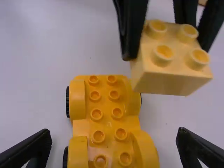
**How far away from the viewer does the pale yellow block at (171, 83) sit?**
Its depth is about 6.3 centimeters.

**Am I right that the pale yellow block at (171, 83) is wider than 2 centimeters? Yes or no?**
Yes

